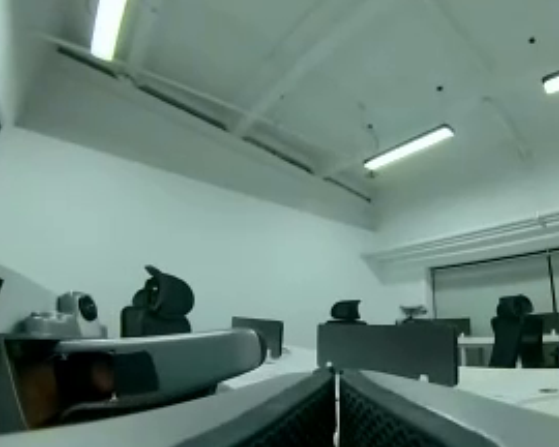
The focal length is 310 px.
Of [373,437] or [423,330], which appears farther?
[423,330]

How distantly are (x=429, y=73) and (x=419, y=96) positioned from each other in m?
0.36

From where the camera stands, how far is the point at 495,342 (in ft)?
5.66

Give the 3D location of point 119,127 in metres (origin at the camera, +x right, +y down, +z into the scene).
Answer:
(-1.818, -1.049, 3.321)

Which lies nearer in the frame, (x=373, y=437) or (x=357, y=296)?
(x=373, y=437)

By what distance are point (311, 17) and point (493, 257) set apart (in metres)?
3.58

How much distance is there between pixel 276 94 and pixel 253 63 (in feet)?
1.33

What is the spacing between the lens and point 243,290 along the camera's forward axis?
11.895 ft

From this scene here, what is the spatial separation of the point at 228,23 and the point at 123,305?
2.83 m

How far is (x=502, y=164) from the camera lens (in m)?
3.30

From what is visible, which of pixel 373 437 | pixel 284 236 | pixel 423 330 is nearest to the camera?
pixel 373 437

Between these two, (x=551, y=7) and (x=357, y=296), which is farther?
(x=357, y=296)

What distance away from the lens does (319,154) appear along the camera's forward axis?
14.825 ft

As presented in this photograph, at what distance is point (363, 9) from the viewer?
2082 mm

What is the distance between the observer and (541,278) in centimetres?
296.1

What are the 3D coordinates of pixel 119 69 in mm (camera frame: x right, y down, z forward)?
(-1924, -1760, 3328)

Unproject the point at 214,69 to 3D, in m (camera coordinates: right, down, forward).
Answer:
(-0.752, -1.673, 3.236)

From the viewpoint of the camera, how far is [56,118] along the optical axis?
9.728 feet

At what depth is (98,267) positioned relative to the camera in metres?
2.90

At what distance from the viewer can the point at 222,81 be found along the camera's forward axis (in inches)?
133.99

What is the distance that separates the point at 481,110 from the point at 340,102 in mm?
1640

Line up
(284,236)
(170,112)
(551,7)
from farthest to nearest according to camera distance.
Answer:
1. (284,236)
2. (170,112)
3. (551,7)

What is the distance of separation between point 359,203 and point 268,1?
3425mm
